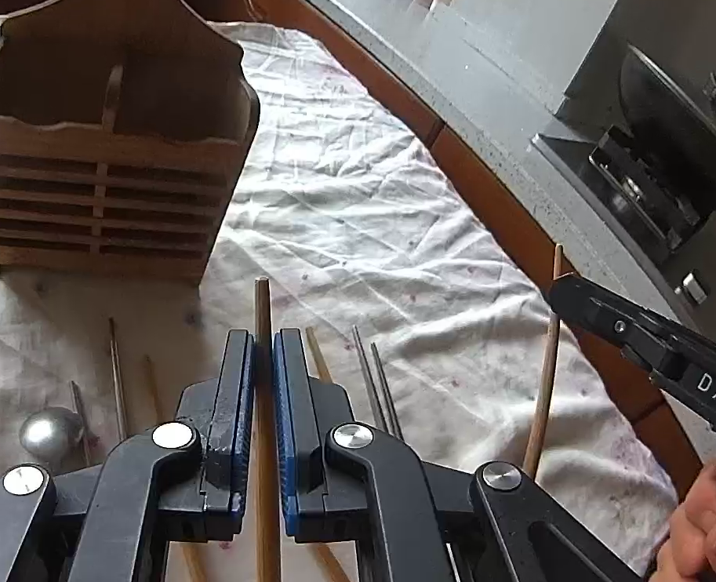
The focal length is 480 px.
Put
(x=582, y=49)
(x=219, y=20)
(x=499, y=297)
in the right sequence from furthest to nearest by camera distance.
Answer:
(x=219, y=20), (x=582, y=49), (x=499, y=297)

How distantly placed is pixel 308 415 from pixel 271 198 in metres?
0.335

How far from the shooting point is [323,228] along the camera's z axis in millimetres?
404

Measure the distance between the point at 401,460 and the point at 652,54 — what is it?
3.390 ft

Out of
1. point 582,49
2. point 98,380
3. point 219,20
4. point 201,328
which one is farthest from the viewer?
point 219,20

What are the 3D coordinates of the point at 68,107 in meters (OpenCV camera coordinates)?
(-0.161, -0.101, 0.223)

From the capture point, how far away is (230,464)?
0.072 metres

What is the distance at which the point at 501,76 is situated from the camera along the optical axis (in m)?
0.816

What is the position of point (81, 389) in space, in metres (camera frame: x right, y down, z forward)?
(-0.147, 0.059, 0.230)

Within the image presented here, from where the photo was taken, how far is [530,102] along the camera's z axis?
2.566ft

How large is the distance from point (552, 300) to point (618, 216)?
1.443ft

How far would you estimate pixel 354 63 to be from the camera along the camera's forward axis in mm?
716

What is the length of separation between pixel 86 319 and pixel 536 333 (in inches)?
14.90

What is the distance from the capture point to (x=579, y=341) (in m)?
0.501

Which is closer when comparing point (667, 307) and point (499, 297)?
point (499, 297)

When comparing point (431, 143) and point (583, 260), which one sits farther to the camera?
point (431, 143)

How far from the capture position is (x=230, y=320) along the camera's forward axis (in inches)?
12.11

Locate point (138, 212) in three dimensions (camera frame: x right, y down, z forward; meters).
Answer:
(-0.121, -0.042, 0.245)

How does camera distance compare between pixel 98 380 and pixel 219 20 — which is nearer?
pixel 98 380

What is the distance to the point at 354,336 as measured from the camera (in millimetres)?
346

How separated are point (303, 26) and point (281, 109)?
0.411 metres

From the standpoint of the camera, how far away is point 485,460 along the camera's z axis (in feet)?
1.028

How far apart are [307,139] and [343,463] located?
449 millimetres
